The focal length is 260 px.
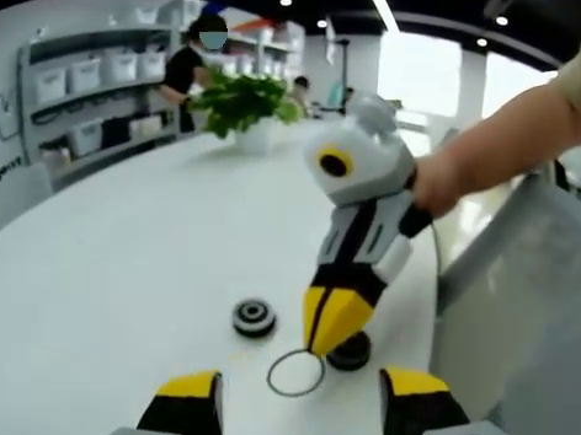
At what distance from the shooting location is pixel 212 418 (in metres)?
0.066

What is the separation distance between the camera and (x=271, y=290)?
293mm

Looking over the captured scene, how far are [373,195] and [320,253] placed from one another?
0.065 metres

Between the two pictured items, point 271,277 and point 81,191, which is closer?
point 271,277

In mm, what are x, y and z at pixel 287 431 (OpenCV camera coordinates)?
(-3, 160, 148)

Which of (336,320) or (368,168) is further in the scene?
(368,168)

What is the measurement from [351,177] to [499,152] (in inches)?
6.83

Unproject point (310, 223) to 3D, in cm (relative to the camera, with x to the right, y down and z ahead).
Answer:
(3.4, 0.9, 43.7)

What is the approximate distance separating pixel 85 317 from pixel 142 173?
636 mm

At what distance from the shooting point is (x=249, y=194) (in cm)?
55.2

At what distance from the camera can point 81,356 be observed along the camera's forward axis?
18.6cm

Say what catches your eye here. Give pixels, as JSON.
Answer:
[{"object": "ring", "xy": [270, 375]}]

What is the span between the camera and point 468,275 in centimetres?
27.9

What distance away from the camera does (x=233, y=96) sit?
0.749 meters

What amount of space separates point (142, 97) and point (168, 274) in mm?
2670

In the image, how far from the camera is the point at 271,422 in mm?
156

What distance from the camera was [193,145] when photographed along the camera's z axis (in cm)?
110.9

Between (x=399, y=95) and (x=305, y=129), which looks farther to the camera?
(x=399, y=95)
